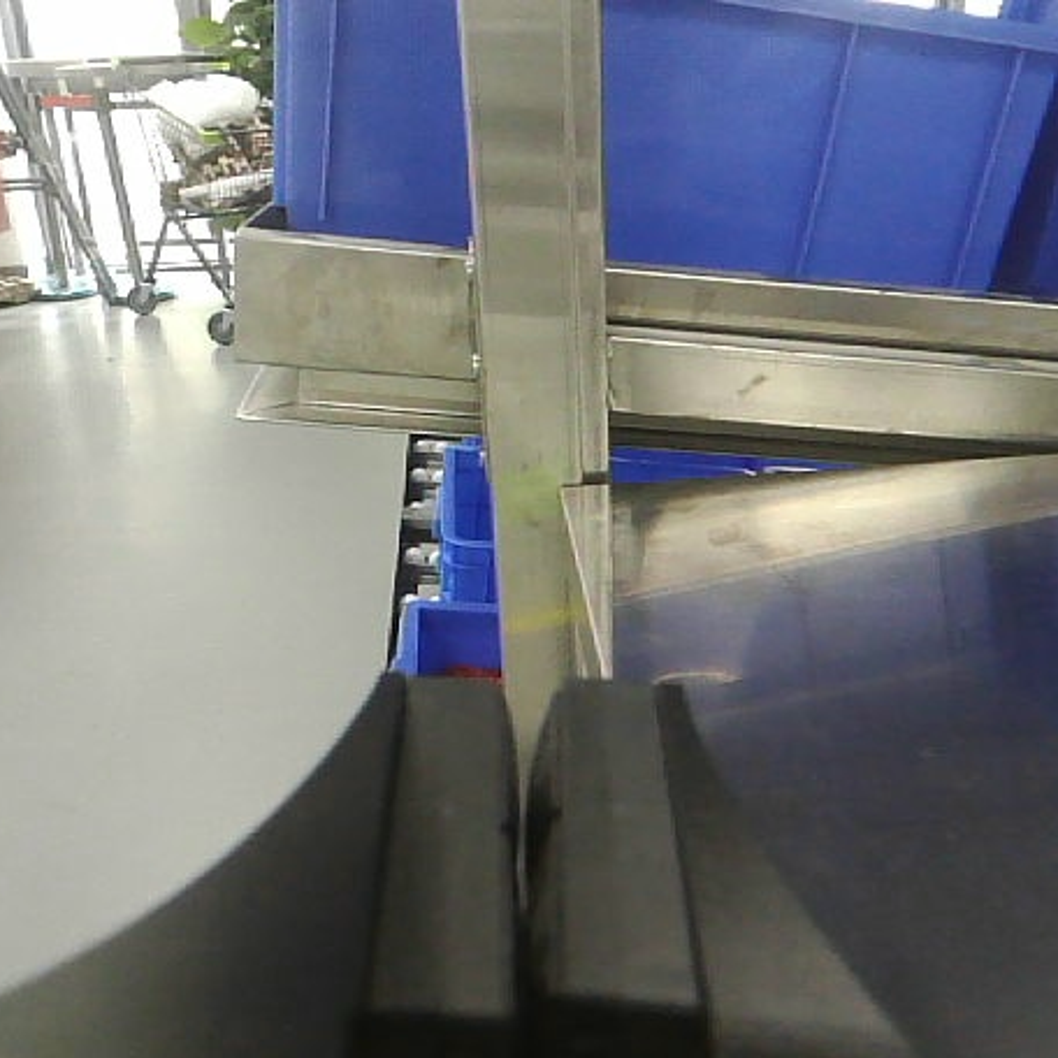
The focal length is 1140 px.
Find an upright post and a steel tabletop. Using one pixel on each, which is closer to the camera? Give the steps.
Upright post: pixel (532, 279), depth ~ 54.6 cm
Steel tabletop: pixel (938, 769), depth ~ 33.4 cm
Comparison: 33.4 < 54.6
Answer: steel tabletop
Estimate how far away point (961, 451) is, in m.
0.607
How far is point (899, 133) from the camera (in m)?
0.659
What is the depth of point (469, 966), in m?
0.075
